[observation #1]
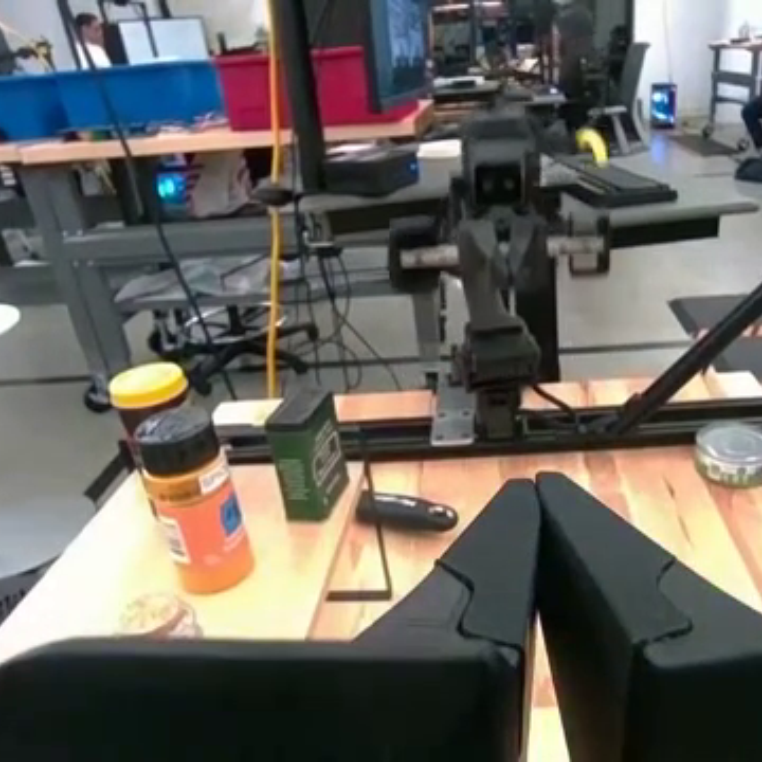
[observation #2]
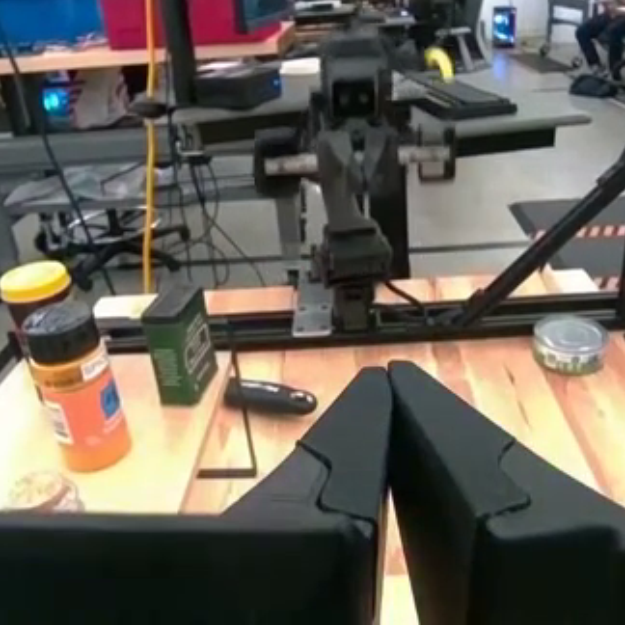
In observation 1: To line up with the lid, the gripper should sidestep left.
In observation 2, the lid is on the left.
